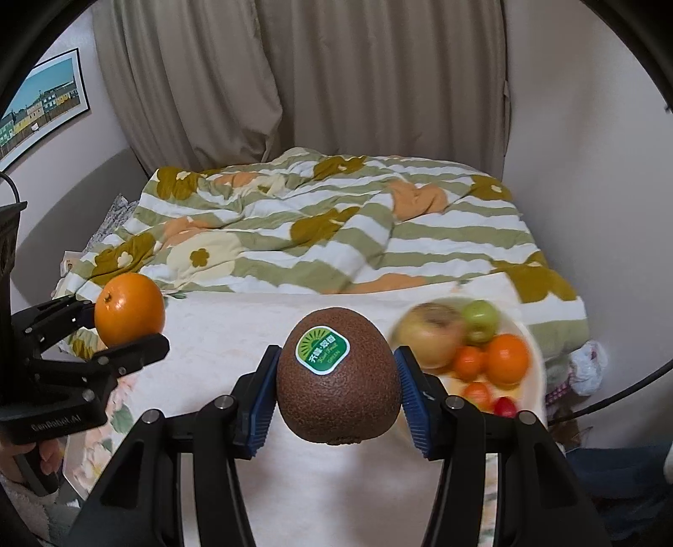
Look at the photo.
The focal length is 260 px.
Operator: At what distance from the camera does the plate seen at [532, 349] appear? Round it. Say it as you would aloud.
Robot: twenty-three centimetres
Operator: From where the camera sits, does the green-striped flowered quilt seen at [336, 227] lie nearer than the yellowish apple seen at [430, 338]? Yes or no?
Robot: no
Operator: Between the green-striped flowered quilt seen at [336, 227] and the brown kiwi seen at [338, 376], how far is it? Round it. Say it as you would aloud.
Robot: sixty-five centimetres
